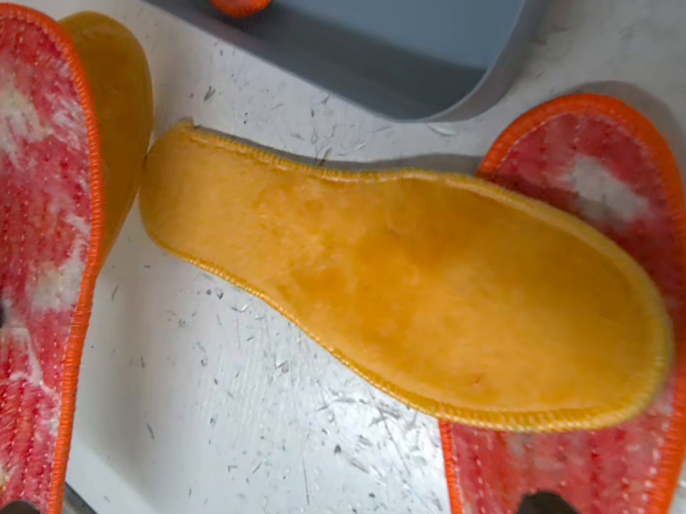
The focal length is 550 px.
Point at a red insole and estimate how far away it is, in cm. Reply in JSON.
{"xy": [583, 156], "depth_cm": 17.3}
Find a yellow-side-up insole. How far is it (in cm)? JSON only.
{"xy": [473, 300], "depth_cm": 18.3}
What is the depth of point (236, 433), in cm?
25.6
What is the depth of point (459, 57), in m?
0.198
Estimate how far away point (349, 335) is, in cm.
21.0
